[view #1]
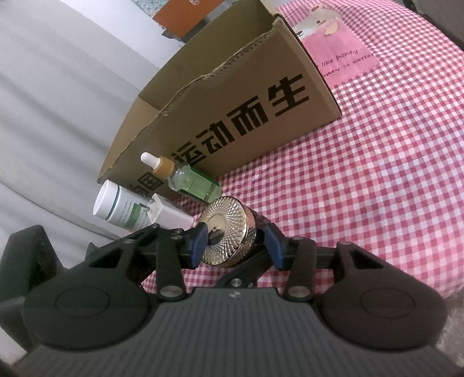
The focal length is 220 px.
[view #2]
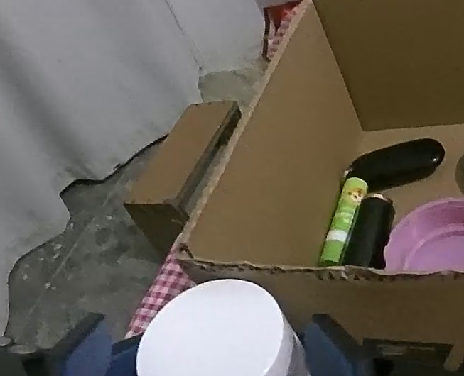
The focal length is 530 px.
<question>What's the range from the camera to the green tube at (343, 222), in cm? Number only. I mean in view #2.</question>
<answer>31.3</answer>
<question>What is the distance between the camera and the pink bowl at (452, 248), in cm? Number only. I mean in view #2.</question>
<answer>27.5</answer>
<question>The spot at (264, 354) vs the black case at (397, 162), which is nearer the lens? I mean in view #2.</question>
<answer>spot at (264, 354)</answer>
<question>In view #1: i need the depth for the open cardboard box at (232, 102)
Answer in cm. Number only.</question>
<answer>17.0</answer>
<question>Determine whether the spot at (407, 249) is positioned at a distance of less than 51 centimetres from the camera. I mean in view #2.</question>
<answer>Yes.</answer>
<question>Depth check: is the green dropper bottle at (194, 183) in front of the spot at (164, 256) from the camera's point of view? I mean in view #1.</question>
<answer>No.</answer>
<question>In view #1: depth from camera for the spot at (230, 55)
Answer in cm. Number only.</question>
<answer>33.7</answer>
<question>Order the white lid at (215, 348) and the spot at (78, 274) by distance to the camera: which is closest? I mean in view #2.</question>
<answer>white lid at (215, 348)</answer>
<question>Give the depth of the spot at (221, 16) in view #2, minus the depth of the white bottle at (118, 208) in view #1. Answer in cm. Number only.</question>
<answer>129.3</answer>
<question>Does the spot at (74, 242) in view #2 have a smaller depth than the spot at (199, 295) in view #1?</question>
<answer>No.</answer>
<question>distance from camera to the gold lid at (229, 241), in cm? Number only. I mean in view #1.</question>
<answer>13.6</answer>
